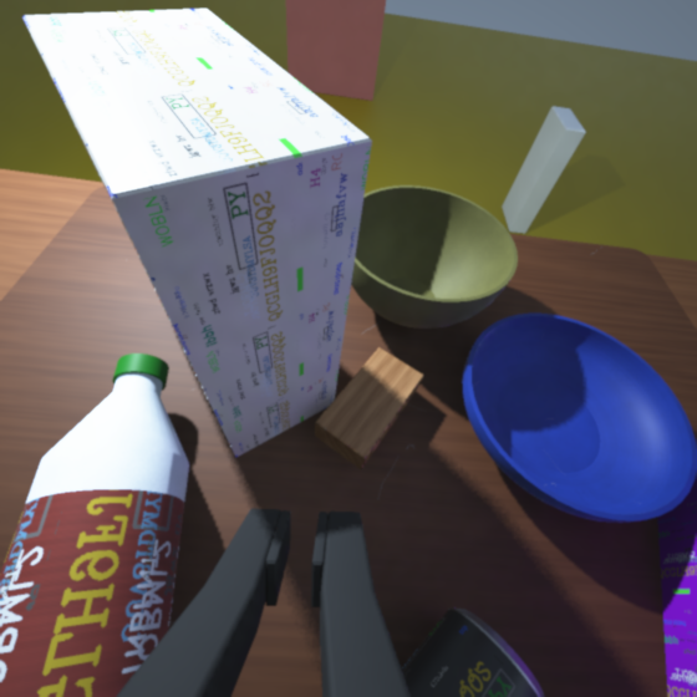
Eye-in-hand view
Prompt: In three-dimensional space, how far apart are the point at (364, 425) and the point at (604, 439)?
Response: 7 inches

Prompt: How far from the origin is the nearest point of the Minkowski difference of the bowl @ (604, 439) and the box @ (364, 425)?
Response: 1 inch

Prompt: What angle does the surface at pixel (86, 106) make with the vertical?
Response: 90 deg

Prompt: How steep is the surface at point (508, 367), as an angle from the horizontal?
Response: 24 deg

